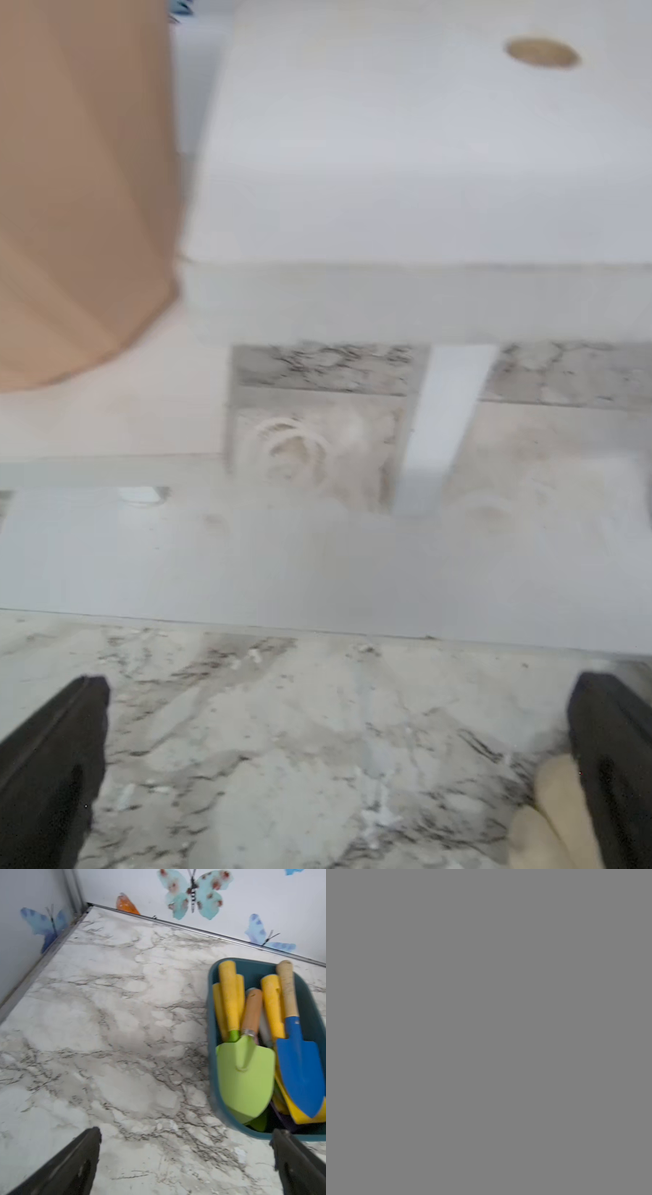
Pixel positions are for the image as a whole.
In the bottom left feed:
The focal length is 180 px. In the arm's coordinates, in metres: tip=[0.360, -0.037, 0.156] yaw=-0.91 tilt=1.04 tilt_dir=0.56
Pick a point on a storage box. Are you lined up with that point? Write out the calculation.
Storage box: at (323, 1135)
Spot straight below the gripper: (167, 1150)
Error right in the image ≈ 0.154 m
Error up in the image ≈ 0.009 m
Image right, in the arm's axes = (cos(yaw), sin(yaw)) = (cos(-0.91), sin(-0.91)) = (0.614, -0.790)
Image up, in the arm's axes = (-sin(yaw), cos(yaw)) = (0.790, 0.614)
Move = error right × image right + error up × image up = 0.154 × (0.614, -0.790) + 0.009 × (0.790, 0.614) = (0.102, -0.116) m
Target = tip + move = (0.360, -0.037) + (0.102, -0.116) = (0.462, -0.153) m
Distance to move = √(0.102² + (-0.116)²) = 0.154 m
Lined up (within 0.02 m)? 0.154 ≥ 0.02, so no
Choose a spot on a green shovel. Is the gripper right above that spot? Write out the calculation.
Green shovel: at (244, 1077)
Spot straight below the gripper: (167, 1150)
Error right in the image ≈ 0.086 m
Error up in the image ≈ 0.068 m
Image right, in the arm's axes = (cos(yaw), sin(yaw)) = (cos(-0.91), sin(-0.91)) = (0.614, -0.790)
Image up, in the arm's axes = (-sin(yaw), cos(yaw)) = (0.790, 0.614)
Move = error right × image right + error up × image up = 0.086 × (0.614, -0.790) + 0.068 × (0.790, 0.614) = (0.107, -0.026) m
Target = tip + move = (0.360, -0.037) + (0.107, -0.026) = (0.467, -0.063) m
Distance to move = √(0.107² + (-0.026)²) = 0.110 m
Lined up (within 0.02 m)? 0.110 ≥ 0.02, so no
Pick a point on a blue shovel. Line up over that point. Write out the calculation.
Blue shovel: at (299, 1072)
Spot straight below the gripper: (167, 1150)
Error right in the image ≈ 0.162 m
Error up in the image ≈ 0.078 m
Image right, in the arm's axes = (cos(yaw), sin(yaw)) = (cos(-0.91), sin(-0.91)) = (0.614, -0.790)
Image up, in the arm's axes = (-sin(yaw), cos(yaw)) = (0.790, 0.614)
Move = error right × image right + error up × image up = 0.162 × (0.614, -0.790) + 0.078 × (0.790, 0.614) = (0.161, -0.080) m
Target = tip + move = (0.360, -0.037) + (0.161, -0.080) = (0.521, -0.117) m
Distance to move = √(0.161² + (-0.080)²) = 0.180 m
Lined up to begin with (within 0.02 m)? 0.180 ≥ 0.02, so no
